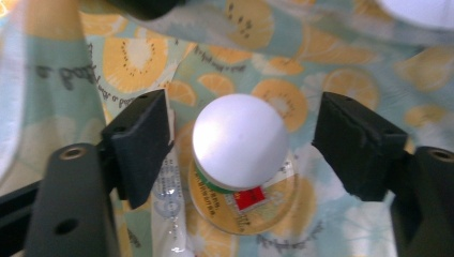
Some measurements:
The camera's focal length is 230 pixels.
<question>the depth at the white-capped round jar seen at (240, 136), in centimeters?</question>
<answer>It's roughly 10 centimeters from the lens.</answer>
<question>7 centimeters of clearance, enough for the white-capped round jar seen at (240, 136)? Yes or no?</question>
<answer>Yes</answer>
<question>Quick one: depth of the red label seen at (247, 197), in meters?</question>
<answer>The red label seen at (247, 197) sits about 0.14 meters away.</answer>
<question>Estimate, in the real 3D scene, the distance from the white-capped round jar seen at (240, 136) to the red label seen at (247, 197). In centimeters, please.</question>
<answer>It comes to 6 centimeters.</answer>
